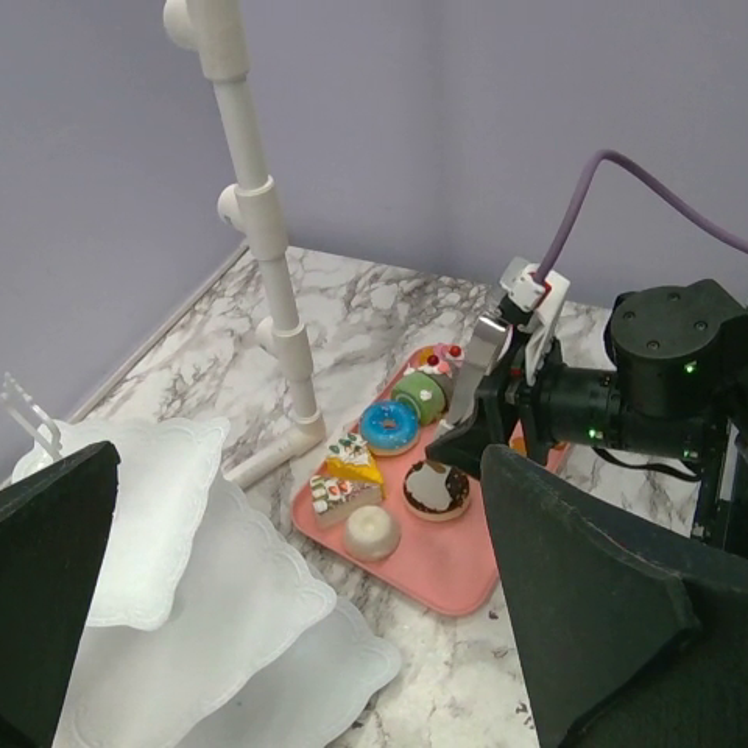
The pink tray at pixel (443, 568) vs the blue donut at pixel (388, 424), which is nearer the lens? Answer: The pink tray
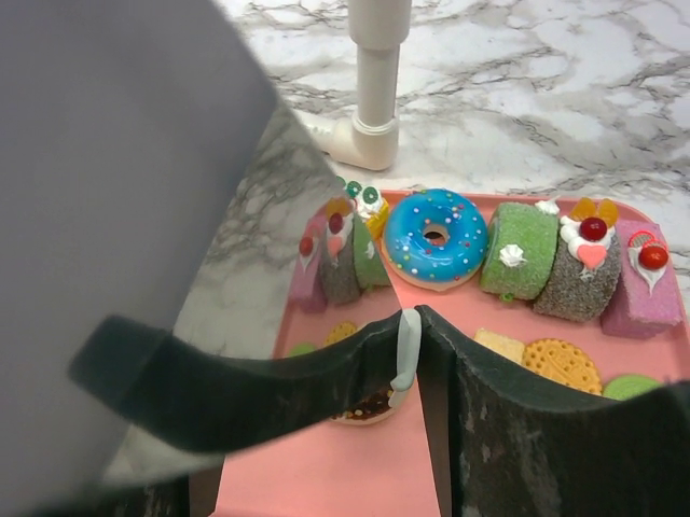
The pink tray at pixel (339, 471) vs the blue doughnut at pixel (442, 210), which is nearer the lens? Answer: The pink tray
